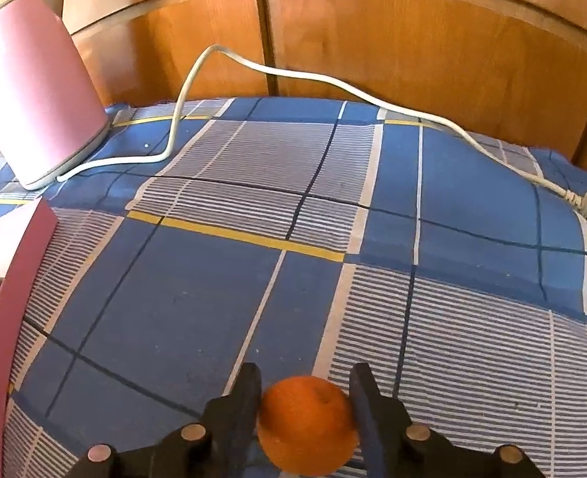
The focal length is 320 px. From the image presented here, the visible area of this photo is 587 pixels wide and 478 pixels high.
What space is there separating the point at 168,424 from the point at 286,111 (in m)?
0.293

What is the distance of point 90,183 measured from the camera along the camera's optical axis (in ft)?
0.869

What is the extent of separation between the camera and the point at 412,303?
0.525ft

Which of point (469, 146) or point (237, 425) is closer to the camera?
point (237, 425)

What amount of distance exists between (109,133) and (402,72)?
35.5 centimetres

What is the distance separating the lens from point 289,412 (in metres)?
0.093

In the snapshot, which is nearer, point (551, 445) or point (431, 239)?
point (551, 445)

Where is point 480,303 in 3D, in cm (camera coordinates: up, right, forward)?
(-3.3, 10.6, 15.6)

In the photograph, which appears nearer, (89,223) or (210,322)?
(210,322)

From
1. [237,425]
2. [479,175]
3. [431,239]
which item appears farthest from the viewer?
[479,175]

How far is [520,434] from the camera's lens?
10.3cm

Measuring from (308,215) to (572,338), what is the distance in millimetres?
192

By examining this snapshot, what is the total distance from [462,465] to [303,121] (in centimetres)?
29.5

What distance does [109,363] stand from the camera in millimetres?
144

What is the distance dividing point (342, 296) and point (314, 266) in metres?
0.025

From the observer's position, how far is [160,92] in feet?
1.318

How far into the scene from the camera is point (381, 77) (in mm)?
311

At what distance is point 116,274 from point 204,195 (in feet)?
0.281

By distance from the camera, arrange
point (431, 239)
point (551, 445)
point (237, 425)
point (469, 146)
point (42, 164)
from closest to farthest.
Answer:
point (237, 425)
point (551, 445)
point (431, 239)
point (469, 146)
point (42, 164)

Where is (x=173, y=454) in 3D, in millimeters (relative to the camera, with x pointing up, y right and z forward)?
(-49, -29, 58)

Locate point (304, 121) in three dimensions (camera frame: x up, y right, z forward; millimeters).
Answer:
(115, 10, 296)

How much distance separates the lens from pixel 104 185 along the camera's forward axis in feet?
0.845

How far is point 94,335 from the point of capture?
15.6cm
